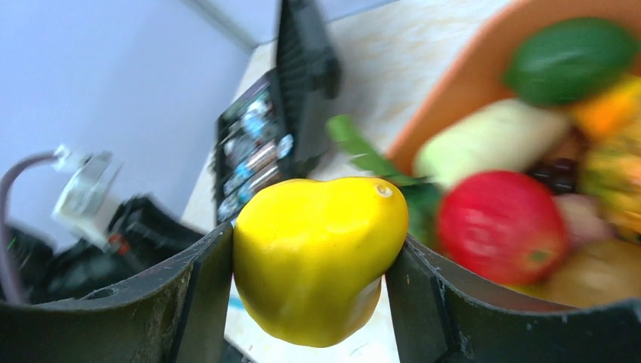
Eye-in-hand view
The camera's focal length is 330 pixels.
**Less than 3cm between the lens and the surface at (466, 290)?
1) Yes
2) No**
2

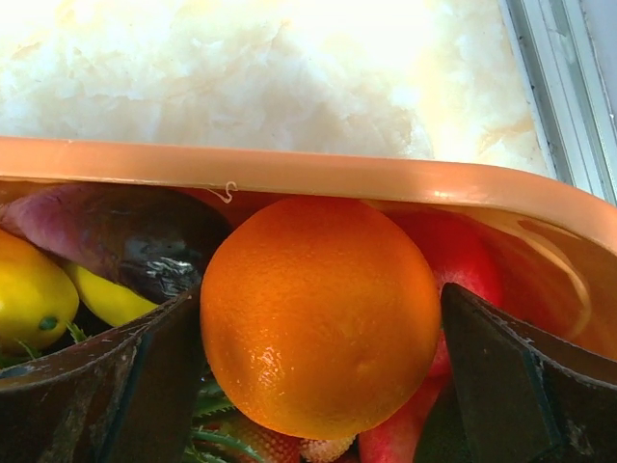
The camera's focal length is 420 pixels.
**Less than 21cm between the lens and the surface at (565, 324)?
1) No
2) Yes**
2

